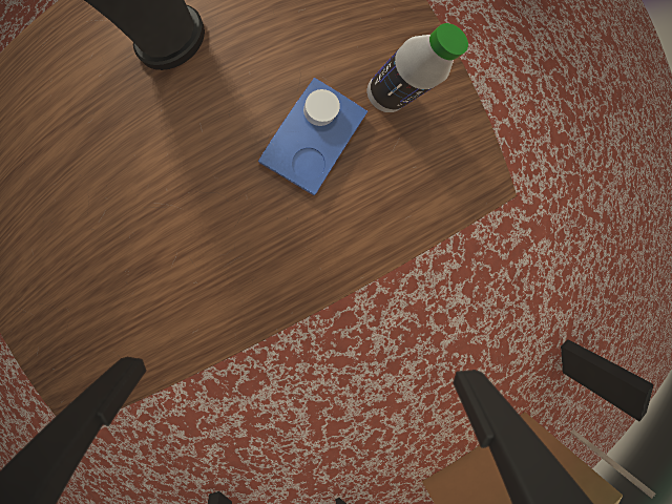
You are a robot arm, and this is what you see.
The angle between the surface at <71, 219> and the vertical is 90°.
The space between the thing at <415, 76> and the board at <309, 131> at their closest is 2 cm.
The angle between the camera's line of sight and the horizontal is 75°.
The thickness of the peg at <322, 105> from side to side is 4 cm.
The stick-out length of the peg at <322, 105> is 2 cm.
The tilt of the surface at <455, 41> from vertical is 90°.
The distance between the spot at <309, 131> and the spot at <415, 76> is 13 cm.
